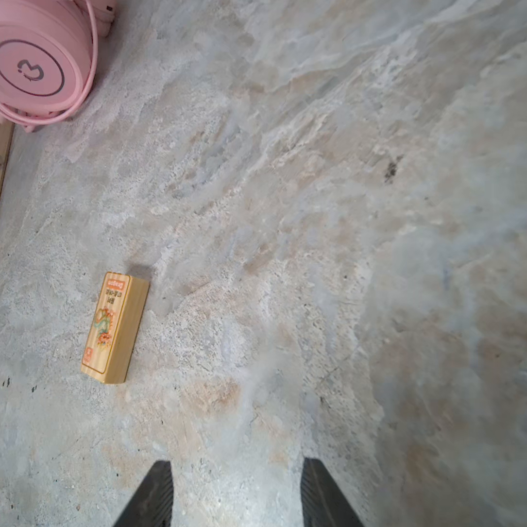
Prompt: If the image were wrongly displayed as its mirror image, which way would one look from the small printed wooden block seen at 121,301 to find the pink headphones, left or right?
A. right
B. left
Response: A. right

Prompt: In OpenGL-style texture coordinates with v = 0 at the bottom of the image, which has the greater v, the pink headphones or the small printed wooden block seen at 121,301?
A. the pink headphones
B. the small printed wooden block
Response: A. the pink headphones

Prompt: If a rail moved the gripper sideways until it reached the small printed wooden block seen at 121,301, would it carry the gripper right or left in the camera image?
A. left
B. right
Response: A. left

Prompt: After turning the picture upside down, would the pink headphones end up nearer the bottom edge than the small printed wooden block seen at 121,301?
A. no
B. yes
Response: B. yes

